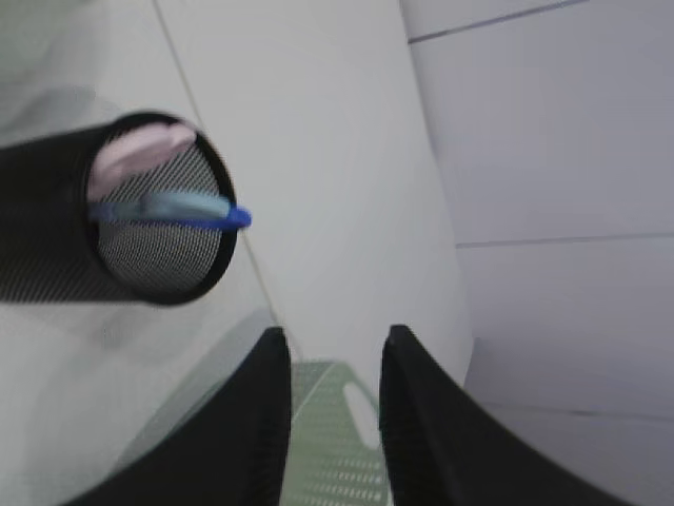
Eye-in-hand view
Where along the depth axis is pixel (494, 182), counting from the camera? 97.6cm
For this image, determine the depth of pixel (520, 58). 86.3cm
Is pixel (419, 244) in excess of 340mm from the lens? yes
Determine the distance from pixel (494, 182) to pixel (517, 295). 24.9cm
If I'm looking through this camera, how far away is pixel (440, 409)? 8.2cm
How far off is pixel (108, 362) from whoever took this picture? 29.4cm
